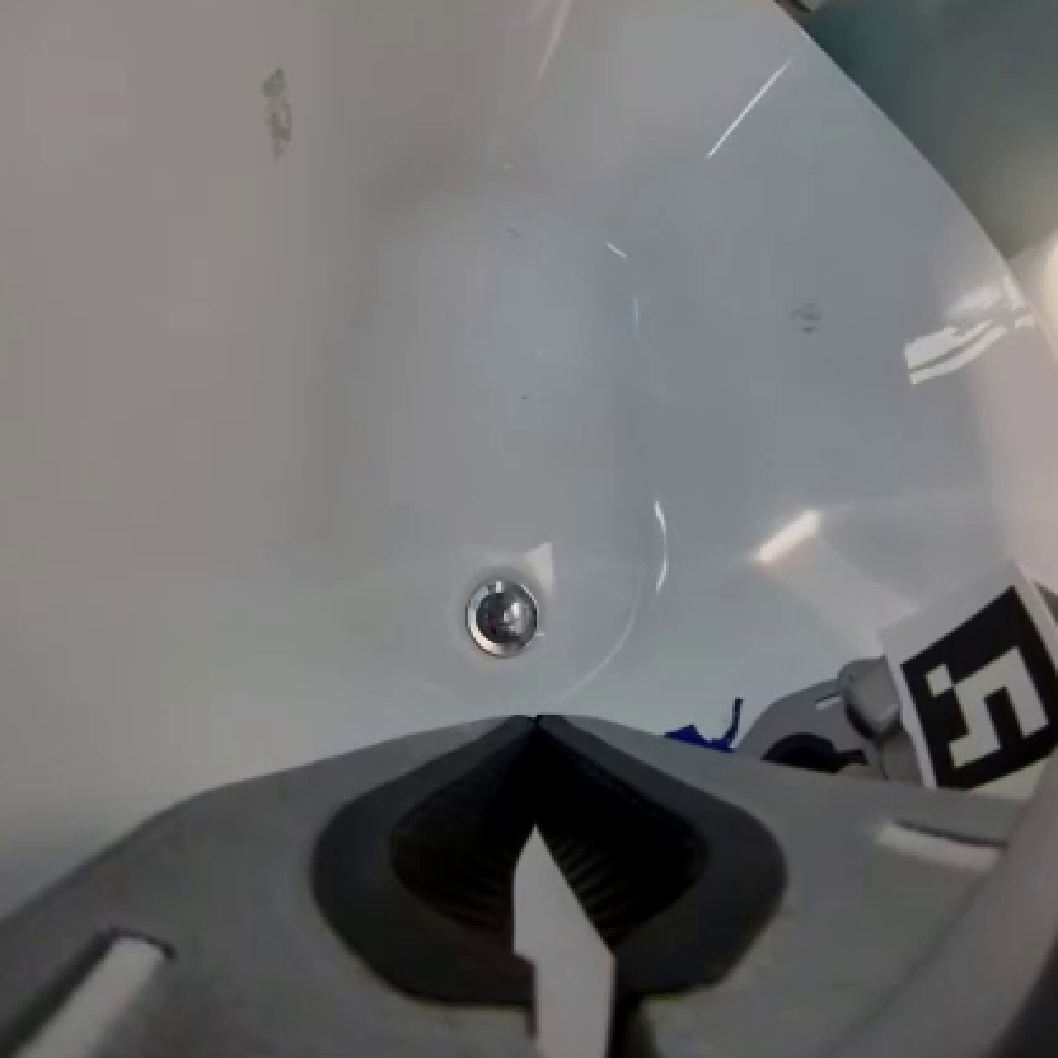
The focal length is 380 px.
[request] Is the drain small enough across to fit a 20 centimetres opening?
[reply] Yes.
